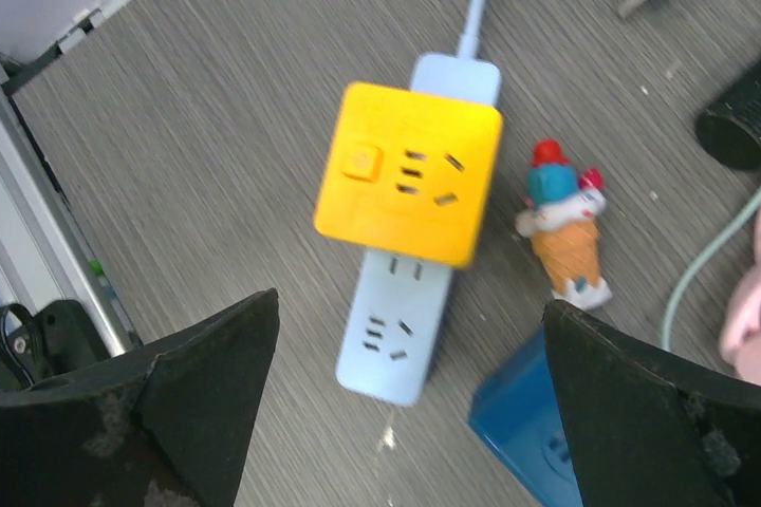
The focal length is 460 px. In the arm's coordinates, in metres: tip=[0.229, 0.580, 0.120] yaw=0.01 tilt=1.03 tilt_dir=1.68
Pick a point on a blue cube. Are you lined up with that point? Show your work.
Blue cube: at (513, 417)
Spot straight below the gripper: (436, 310)
Gap right in the picture ≈ 0.034 m
Gap up in the picture ≈ -0.042 m
Picture right, in the arm's axes = (cos(yaw), sin(yaw)) = (cos(0.01), sin(0.01)) = (1.000, 0.010)
Picture up, in the arm's axes = (-sin(yaw), cos(yaw)) = (-0.010, 1.000)
Move = gap right · picture right + gap up · picture up = 0.034 · (1.000, 0.010) + (-0.042) · (-0.010, 1.000) = (0.034, -0.042) m
Goal = tip + move = (0.229, 0.580) + (0.034, -0.042) = (0.263, 0.538) m
Length of the move = √(0.034² + (-0.042)²) = 0.054 m
Lined up (within 0.02 m)? 0.054 ≥ 0.02, so no
